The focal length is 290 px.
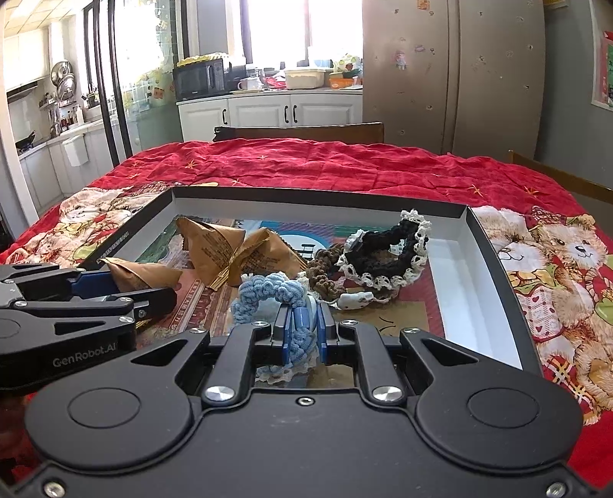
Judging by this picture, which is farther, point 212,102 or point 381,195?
point 212,102

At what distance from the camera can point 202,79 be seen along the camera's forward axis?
1.693m

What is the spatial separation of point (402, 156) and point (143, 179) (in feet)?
1.504

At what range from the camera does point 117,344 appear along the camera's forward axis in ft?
0.349

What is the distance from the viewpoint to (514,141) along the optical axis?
103.9cm

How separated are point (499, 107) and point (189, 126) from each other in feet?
6.591

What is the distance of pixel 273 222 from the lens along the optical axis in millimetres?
284

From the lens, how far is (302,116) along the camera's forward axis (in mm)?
1660

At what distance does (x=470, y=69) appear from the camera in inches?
37.36

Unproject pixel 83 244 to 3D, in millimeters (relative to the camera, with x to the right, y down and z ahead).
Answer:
(-285, 5, 287)

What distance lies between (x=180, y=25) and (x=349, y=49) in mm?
1402

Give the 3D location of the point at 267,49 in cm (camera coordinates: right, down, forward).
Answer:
(-29.6, -151.7, 188.6)

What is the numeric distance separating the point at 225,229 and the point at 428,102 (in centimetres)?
124.5

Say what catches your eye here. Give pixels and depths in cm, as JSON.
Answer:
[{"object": "blue scrunchie", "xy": [268, 293], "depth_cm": 14.6}, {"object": "brown scrunchie", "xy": [324, 270], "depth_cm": 20.3}]

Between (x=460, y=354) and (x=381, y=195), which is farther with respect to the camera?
(x=381, y=195)

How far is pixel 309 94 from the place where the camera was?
62.02 inches

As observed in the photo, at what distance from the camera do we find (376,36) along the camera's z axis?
100.5 centimetres
